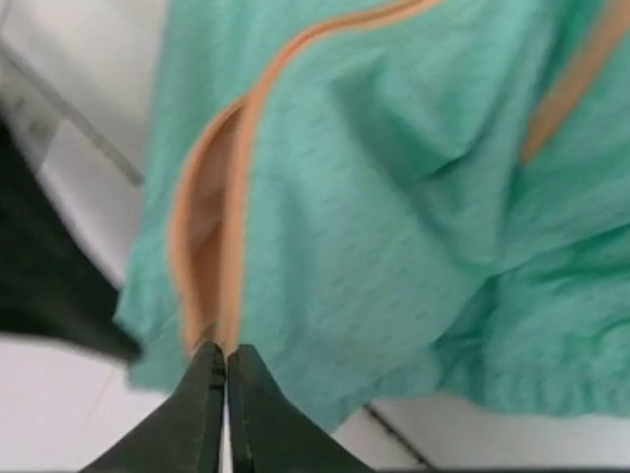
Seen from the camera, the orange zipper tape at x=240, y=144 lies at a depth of 203 millimetres.
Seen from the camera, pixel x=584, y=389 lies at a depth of 238 millimetres.
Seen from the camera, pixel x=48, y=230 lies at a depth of 201 millimetres.
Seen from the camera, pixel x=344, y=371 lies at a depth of 205 millimetres.
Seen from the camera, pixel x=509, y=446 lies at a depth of 263 millimetres.
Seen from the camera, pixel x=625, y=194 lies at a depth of 229 millimetres.
